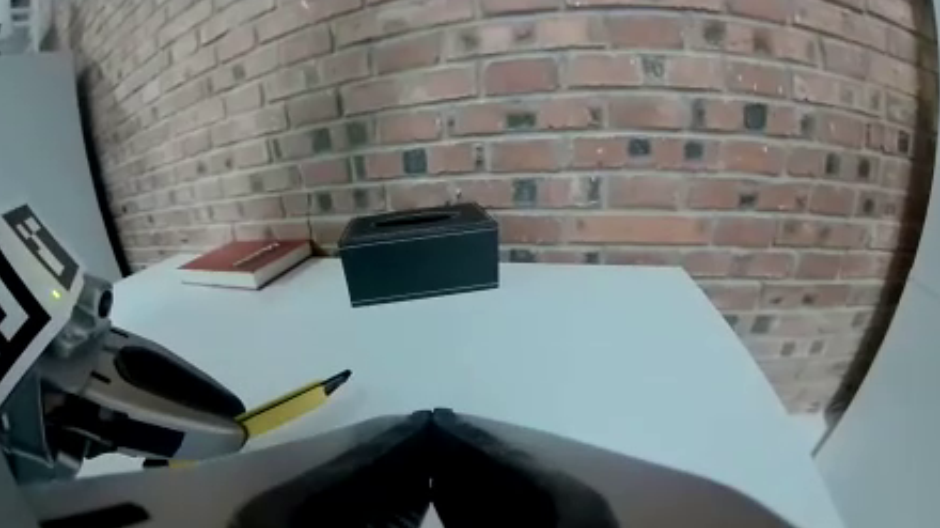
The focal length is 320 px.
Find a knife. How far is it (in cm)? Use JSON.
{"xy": [293, 400], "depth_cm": 19.0}
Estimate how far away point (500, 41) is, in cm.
41.2
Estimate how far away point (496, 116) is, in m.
0.453
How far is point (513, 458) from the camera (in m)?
0.075
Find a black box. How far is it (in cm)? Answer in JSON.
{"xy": [417, 253], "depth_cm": 39.6}
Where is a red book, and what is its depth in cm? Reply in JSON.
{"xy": [244, 261], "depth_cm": 54.1}
